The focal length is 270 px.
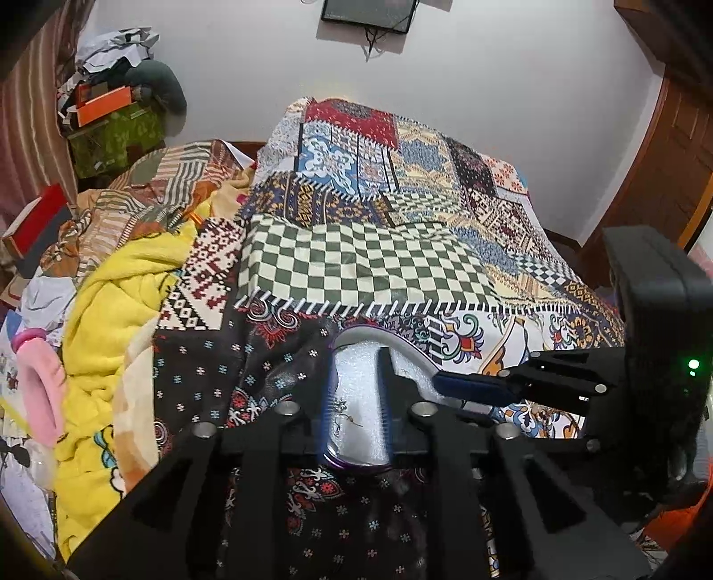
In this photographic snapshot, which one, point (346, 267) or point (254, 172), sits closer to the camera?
point (346, 267)

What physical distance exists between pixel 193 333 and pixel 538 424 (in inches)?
12.33

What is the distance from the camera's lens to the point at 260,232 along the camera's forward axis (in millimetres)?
251

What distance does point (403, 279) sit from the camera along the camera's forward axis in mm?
252

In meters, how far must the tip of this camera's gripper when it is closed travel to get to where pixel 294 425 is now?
0.061

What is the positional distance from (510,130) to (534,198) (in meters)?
0.564

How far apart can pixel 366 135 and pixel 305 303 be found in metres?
0.512

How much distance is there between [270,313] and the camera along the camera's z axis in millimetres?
198

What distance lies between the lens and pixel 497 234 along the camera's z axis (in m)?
0.534

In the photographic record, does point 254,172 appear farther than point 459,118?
No

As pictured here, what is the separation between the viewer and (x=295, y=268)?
238 millimetres

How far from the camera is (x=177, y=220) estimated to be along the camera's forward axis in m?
0.557

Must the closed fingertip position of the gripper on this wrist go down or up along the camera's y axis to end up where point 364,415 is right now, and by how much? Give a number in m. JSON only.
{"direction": "down", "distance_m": 0.045}

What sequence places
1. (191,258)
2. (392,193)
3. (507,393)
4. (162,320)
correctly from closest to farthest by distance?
1. (507,393)
2. (162,320)
3. (191,258)
4. (392,193)

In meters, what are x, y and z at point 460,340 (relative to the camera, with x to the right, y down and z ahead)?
(0.090, 0.046, 0.224)

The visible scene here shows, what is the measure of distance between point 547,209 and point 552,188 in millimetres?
192

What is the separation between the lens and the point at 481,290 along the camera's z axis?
260 millimetres

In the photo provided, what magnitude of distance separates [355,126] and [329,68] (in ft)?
2.663

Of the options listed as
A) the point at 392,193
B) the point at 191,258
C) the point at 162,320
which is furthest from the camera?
the point at 392,193

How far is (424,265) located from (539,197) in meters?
1.860

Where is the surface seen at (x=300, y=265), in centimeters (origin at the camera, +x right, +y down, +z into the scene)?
(-5.1, -2.0, 24.3)

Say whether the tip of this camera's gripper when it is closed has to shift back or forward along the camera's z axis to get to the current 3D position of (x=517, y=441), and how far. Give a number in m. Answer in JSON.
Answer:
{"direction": "back", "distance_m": 0.073}

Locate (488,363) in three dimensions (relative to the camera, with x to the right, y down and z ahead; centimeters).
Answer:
(11.8, 6.9, 22.1)

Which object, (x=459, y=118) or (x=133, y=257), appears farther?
(x=459, y=118)

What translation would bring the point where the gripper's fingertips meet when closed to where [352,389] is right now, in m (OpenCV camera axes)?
(-0.003, 0.032, 0.040)

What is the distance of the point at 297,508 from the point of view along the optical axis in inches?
4.77

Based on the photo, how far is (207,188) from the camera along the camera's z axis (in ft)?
2.194
